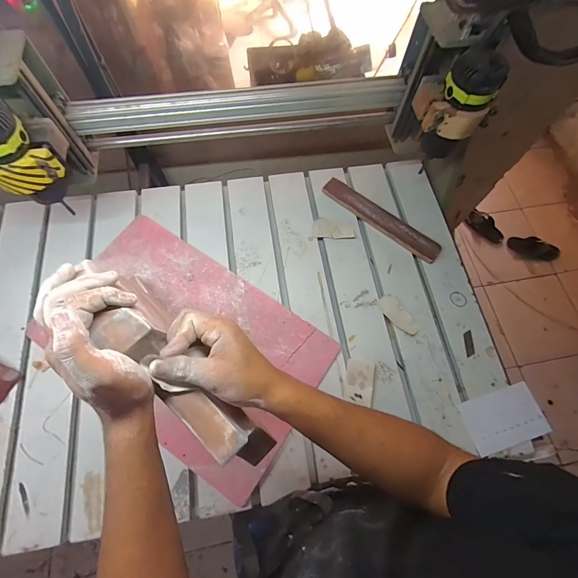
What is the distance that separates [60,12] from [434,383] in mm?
937

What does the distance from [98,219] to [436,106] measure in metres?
0.735

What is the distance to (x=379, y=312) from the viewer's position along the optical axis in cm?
66.1

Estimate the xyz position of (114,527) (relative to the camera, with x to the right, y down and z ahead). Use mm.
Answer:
(-143, 195, 256)

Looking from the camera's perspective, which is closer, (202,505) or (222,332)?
(222,332)

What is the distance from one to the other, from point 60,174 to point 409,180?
2.325 ft

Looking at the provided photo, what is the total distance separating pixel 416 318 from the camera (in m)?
0.653

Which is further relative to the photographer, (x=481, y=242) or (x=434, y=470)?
(x=481, y=242)

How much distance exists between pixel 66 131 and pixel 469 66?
66.8 cm

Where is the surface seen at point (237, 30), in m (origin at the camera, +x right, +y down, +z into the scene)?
(-0.371, -1.861, 2.251)

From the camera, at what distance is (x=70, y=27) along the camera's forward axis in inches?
21.58

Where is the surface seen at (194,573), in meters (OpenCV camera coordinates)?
(-0.331, 0.992, 1.093)

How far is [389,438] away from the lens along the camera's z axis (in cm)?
33.5

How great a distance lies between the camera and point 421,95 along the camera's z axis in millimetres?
556

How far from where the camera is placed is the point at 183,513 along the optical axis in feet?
1.720

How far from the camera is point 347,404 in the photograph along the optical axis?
0.350 metres

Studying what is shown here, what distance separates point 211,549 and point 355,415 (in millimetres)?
1187

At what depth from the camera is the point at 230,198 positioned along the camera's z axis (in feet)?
2.486

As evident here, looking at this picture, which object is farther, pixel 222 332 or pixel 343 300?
pixel 343 300

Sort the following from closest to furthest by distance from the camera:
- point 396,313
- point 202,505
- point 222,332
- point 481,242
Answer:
point 222,332 < point 202,505 < point 396,313 < point 481,242

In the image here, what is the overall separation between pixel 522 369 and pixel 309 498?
4.419ft

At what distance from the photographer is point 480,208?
1.684m

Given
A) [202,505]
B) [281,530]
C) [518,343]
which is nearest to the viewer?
[281,530]
